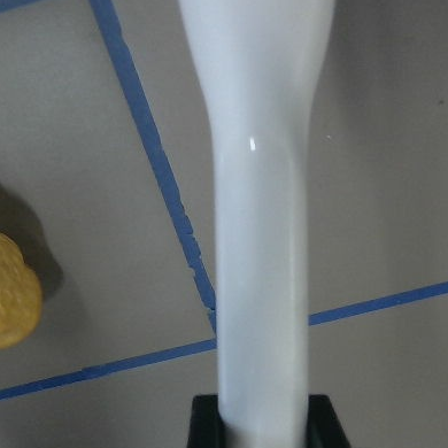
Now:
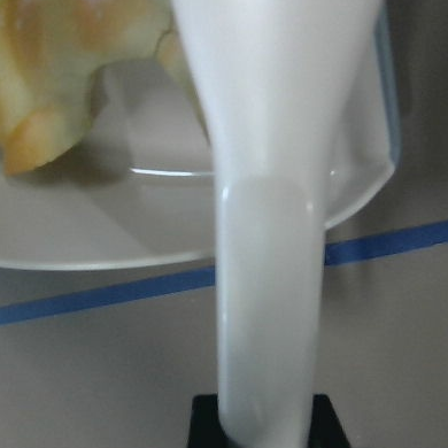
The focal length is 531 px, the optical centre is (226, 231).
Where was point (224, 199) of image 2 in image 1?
moved
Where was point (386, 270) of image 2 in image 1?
out of view
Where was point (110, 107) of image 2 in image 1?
out of view
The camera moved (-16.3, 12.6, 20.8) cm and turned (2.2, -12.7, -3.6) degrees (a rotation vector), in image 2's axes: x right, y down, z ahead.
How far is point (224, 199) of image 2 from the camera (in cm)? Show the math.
In image 1: it moved, so can't triangulate
Depth ≈ 9.8 cm
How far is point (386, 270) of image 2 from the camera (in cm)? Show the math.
In image 1: out of view, so can't triangulate
Depth ≈ 21.1 cm
